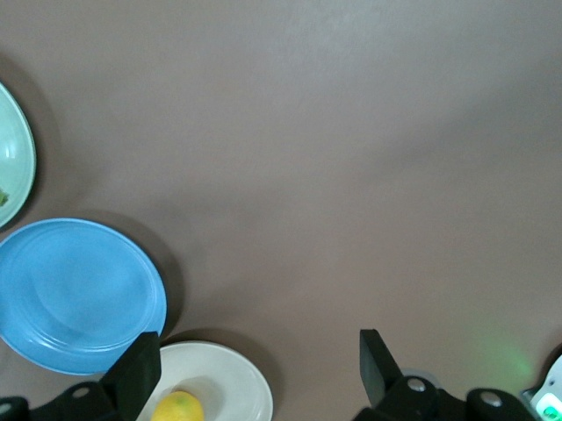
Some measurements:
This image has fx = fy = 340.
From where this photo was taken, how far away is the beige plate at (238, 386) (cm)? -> About 42.7 cm.
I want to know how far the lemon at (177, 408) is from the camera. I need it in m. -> Roughly 0.393 m.
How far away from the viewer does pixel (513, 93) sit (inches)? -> I'd estimate 13.8 in.
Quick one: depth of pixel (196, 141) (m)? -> Its depth is about 0.346 m.
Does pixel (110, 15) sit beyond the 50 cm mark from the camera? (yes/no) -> no
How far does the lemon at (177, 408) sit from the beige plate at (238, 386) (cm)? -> The distance is about 7.5 cm.
